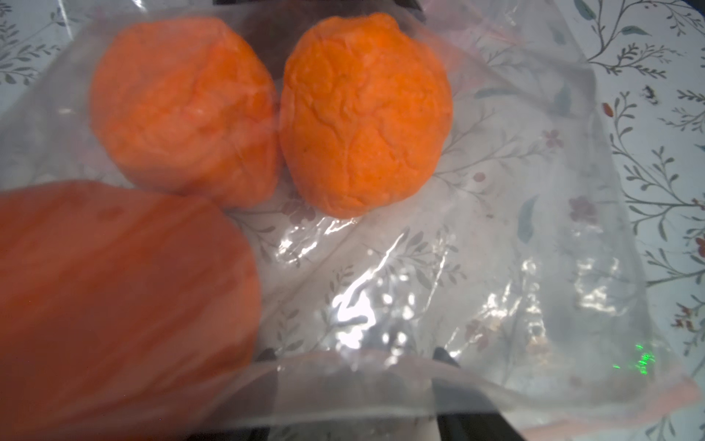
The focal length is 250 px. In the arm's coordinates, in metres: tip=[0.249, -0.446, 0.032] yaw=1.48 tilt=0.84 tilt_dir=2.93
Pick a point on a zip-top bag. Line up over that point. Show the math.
Zip-top bag: at (458, 266)
Where the gripper would land: (348, 354)
Offset right in the image: about 0.057 m
Offset up in the image: about 0.037 m
Image right, in the arm's axes = (cos(yaw), sin(yaw)) = (cos(1.48), sin(1.48)) = (0.091, 0.996)
Image up, in the arm's axes = (-sin(yaw), cos(yaw)) = (-0.996, 0.091)
Move = offset right * image right + offset up * image up = 0.057 * (0.091, 0.996) + 0.037 * (-0.996, 0.091) = (-0.032, 0.060) m
Goal = tip + move = (0.249, -0.446) + (-0.032, 0.060) = (0.217, -0.386) m
Length of the move = sqrt((-0.032)^2 + 0.060^2) = 0.068 m
Lined up already (within 0.02 m)? 0.068 >= 0.02, so no
